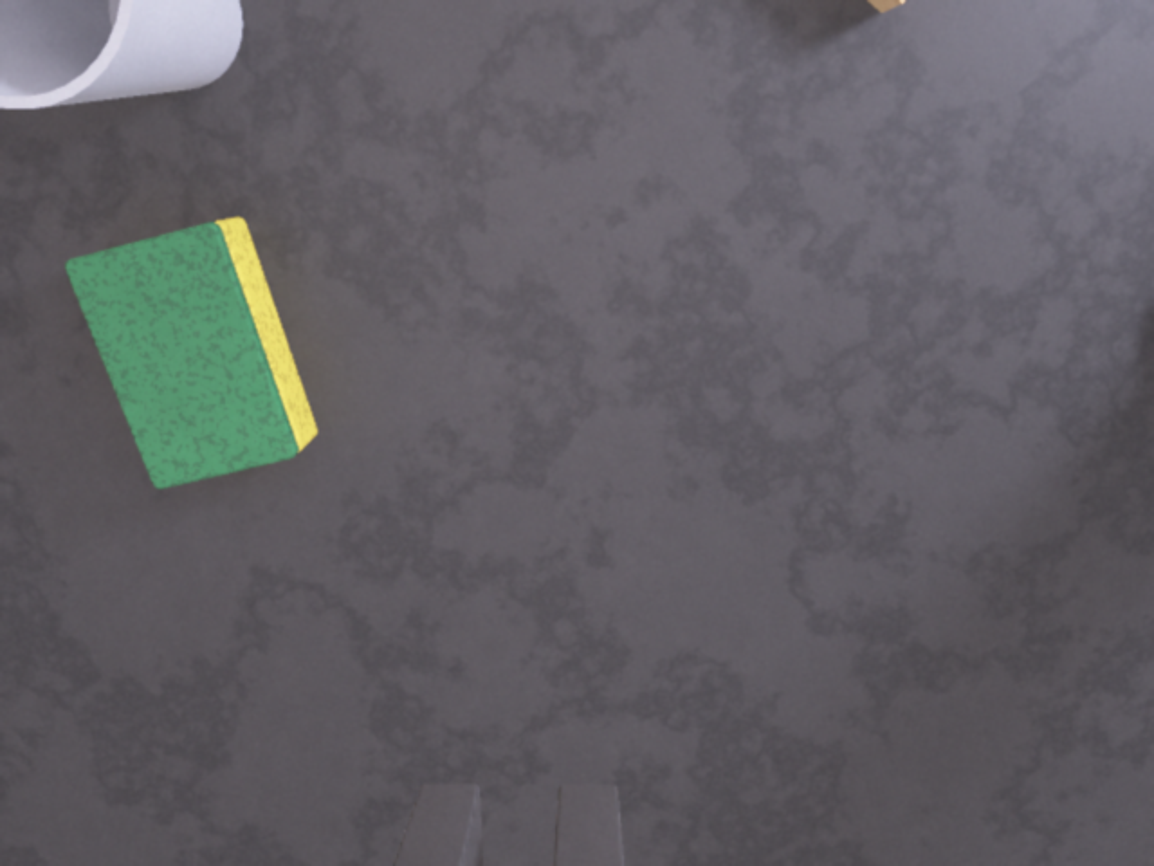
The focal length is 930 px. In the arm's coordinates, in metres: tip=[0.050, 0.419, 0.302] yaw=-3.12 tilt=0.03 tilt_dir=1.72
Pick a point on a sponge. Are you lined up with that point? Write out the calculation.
Sponge: pixel (195, 352)
Spot straight below the gripper: (567, 430)
Error right in the image ≈ -0.137 m
Error up in the image ≈ 0.040 m
Image right, in the arm's axes = (cos(yaw), sin(yaw)) = (cos(-3.12), sin(-3.12)) = (-1.000, -0.022)
Image up, in the arm's axes = (-sin(yaw), cos(yaw)) = (0.022, -1.000)
Move = error right × image right + error up × image up = -0.137 × (-1.000, -0.022) + 0.040 × (0.022, -1.000) = (0.138, -0.037) m
Goal = tip + move = (0.050, 0.419) + (0.138, -0.037) = (0.188, 0.382) m
Distance to move = √(0.138² + (-0.037)²) = 0.143 m
Lined up (within 0.02 m)? 0.143 ≥ 0.02, so no
